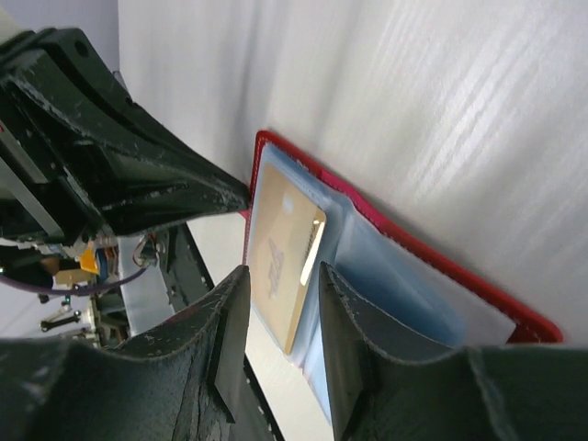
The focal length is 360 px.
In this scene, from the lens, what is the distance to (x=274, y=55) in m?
0.18

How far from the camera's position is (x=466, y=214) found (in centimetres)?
10.4

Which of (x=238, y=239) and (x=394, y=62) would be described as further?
(x=238, y=239)

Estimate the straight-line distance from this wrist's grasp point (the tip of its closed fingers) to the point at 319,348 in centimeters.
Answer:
4.2

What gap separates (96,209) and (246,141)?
3.64 inches

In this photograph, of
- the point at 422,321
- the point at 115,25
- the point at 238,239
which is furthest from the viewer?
the point at 115,25

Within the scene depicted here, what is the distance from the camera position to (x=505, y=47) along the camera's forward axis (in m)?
0.09

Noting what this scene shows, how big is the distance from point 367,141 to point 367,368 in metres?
0.09

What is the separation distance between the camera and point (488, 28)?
0.09 metres

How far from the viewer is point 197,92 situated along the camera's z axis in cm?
28.4

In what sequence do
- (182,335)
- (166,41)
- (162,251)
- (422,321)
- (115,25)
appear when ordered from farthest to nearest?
(115,25)
(162,251)
(166,41)
(422,321)
(182,335)

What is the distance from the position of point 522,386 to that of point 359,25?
0.430 ft

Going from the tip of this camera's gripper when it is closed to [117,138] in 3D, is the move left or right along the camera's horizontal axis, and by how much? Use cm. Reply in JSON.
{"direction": "left", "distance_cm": 8.1}

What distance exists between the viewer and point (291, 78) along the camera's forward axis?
17.1cm

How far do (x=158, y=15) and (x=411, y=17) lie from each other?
1.076ft

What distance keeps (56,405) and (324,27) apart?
154 mm

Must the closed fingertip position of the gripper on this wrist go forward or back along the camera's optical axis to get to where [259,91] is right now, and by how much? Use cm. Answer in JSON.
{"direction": "forward", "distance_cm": 5.0}

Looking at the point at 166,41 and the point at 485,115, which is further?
the point at 166,41

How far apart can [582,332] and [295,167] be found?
11.6 cm

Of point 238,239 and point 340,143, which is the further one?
point 238,239

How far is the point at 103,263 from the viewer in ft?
2.93

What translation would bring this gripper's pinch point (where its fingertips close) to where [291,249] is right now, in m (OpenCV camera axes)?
(0.003, -0.008, 0.020)

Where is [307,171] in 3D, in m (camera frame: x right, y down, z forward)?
(0.006, -0.023, 0.159)

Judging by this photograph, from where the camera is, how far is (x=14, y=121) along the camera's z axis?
15.0 centimetres

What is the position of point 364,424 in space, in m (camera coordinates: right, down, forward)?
(0.013, 0.038, 0.068)

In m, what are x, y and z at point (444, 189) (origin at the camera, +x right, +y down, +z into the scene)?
(0.046, -0.010, 0.109)

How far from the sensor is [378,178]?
13.1cm
